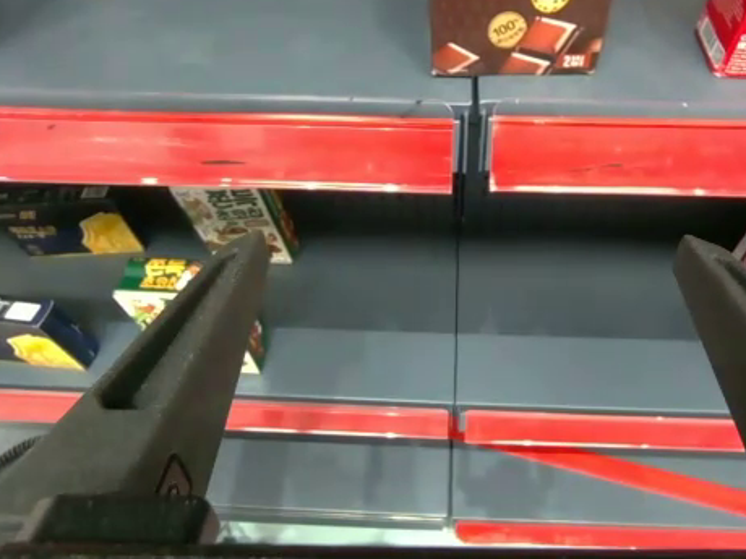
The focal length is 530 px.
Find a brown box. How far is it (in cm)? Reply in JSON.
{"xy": [516, 23], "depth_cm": 27.2}
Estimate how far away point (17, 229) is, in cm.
69.1
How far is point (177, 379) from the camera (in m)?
0.083
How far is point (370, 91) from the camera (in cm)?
28.9
